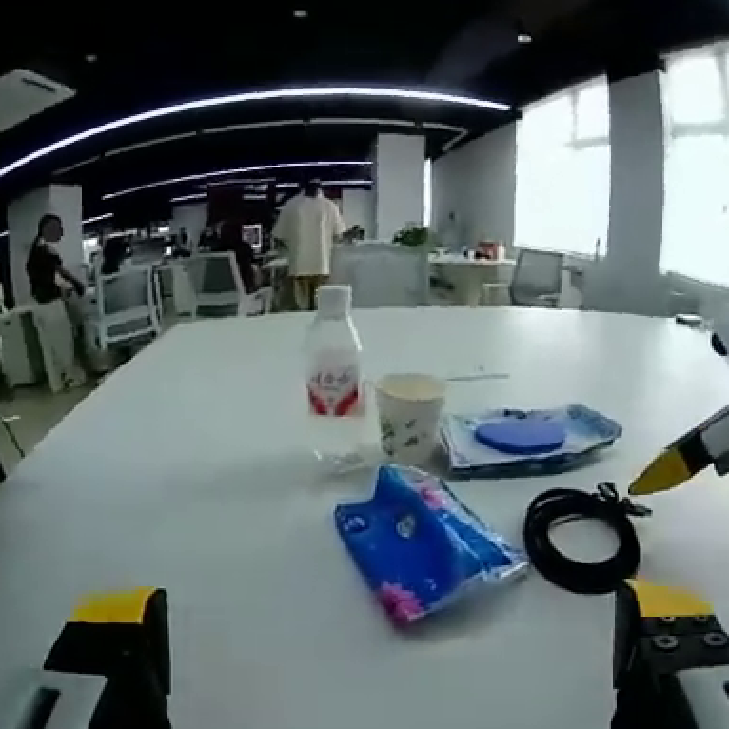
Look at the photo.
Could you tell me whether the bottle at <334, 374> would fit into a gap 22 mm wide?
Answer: no
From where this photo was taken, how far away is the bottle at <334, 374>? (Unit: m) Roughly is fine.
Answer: approximately 0.35 m
